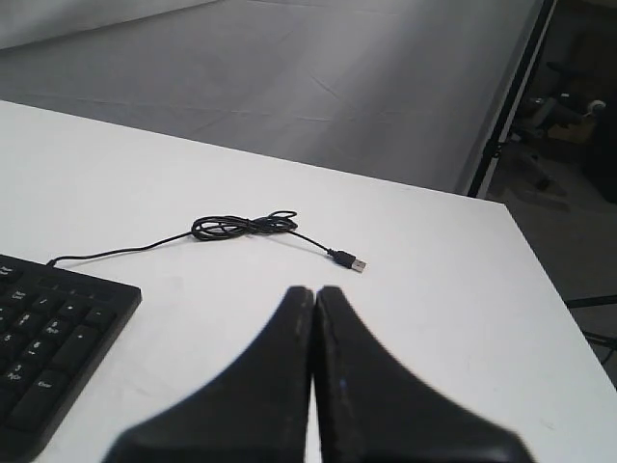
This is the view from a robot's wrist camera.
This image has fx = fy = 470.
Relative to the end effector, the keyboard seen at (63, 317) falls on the left.
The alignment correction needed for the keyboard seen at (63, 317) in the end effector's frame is 16.9 cm left and 11.1 cm down.
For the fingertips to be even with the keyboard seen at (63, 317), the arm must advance 18.7 cm.
